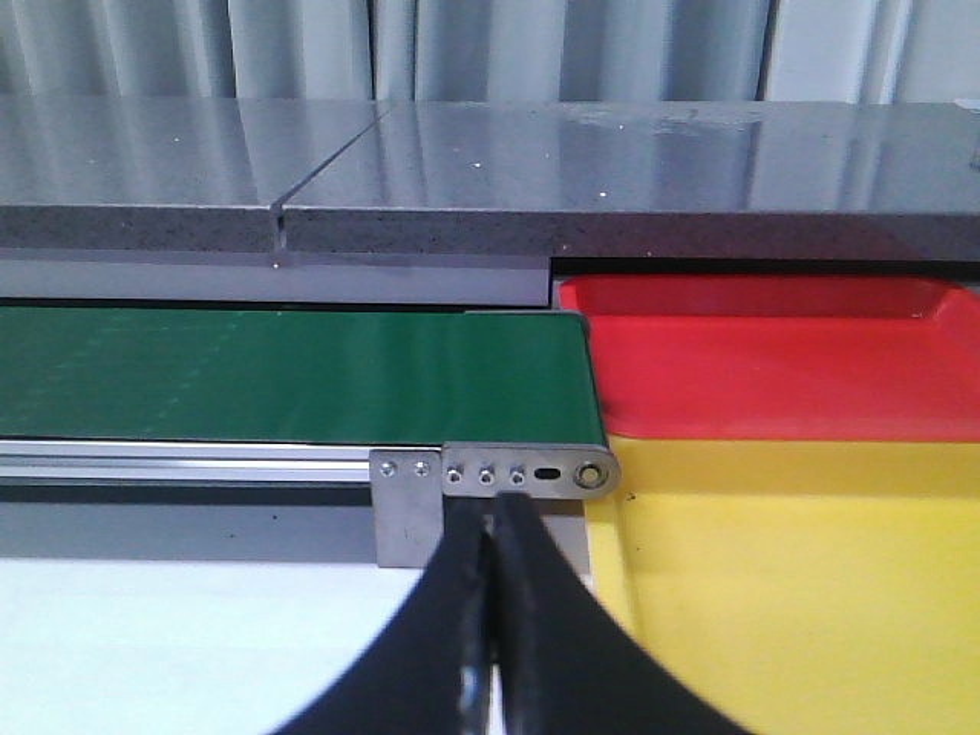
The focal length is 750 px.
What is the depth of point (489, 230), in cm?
60.2
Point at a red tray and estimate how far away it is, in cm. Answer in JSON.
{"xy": [699, 356], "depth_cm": 56.6}
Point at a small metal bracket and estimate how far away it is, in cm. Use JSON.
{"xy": [406, 475], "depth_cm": 34.6}
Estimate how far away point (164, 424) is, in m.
0.360
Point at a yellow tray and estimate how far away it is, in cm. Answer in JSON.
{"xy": [798, 578], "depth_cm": 35.8}
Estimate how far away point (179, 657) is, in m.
0.325
